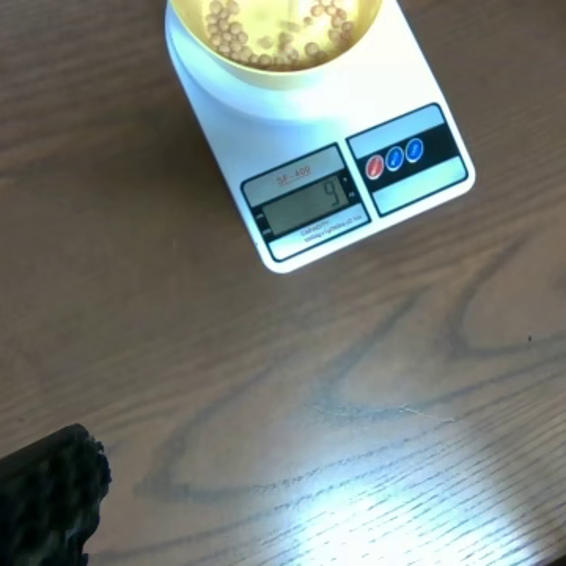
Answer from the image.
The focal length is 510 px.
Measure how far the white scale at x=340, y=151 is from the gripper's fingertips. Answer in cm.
25.9 cm
